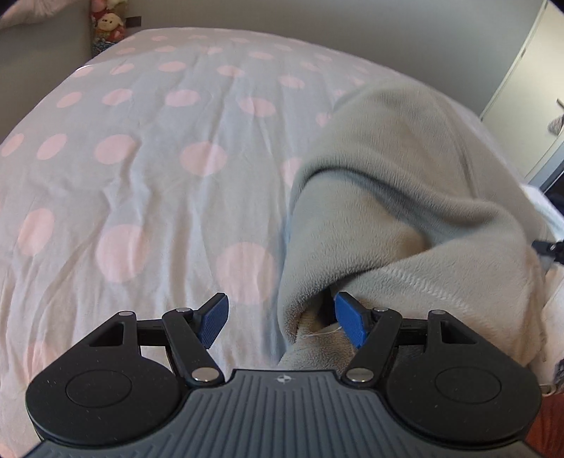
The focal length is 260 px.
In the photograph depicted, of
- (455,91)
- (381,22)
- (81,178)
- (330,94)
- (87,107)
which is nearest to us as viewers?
(81,178)

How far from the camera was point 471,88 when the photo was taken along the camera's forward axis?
5.024ft

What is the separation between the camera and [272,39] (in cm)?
77.9

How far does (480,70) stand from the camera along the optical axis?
1.372 meters

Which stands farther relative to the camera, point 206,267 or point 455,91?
point 455,91

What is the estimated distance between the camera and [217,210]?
0.318 metres

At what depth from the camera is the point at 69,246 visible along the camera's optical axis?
23.6 cm

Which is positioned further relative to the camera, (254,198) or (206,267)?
(254,198)

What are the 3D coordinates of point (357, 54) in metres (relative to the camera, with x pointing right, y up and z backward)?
(0.516, 1.282, -1.474)

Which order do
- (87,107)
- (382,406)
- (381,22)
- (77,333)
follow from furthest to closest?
(381,22), (87,107), (77,333), (382,406)

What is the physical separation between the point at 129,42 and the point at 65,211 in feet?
2.620

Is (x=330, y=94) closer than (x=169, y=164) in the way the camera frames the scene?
No

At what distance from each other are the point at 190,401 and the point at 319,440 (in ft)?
0.098

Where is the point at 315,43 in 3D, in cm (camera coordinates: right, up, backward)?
(21.1, 131.4, -142.9)

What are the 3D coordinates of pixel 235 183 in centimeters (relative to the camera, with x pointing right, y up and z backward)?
(-6.5, 7.2, -34.7)

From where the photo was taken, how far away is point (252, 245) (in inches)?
12.00

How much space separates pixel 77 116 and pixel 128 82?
15.4cm

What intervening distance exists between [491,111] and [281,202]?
2.482 m

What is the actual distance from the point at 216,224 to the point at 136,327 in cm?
23.3

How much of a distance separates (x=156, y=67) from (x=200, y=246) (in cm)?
53.0

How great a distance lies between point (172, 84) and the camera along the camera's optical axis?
1.503ft

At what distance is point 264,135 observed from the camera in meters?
0.418

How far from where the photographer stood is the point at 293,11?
1.241 m
